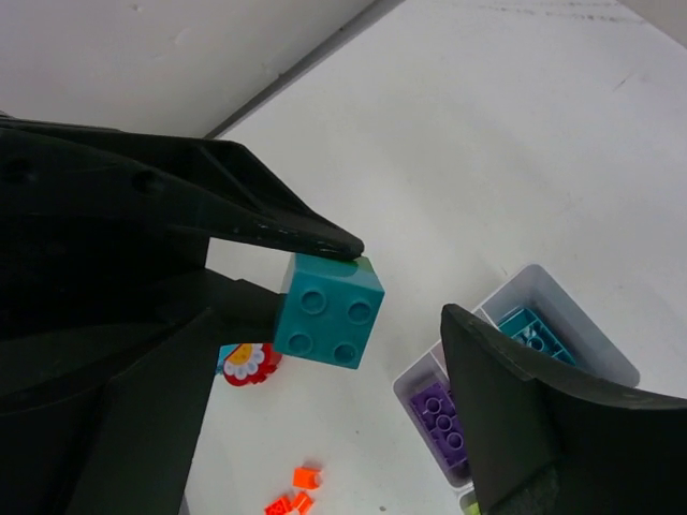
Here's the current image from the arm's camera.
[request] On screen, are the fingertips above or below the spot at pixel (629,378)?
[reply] above
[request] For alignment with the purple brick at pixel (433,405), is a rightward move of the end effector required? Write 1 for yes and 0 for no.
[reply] 1
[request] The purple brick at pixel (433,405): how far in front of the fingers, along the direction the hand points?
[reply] around 56 mm
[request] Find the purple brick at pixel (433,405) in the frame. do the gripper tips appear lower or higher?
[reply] higher
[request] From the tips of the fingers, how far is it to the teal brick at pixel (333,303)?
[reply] around 9 mm
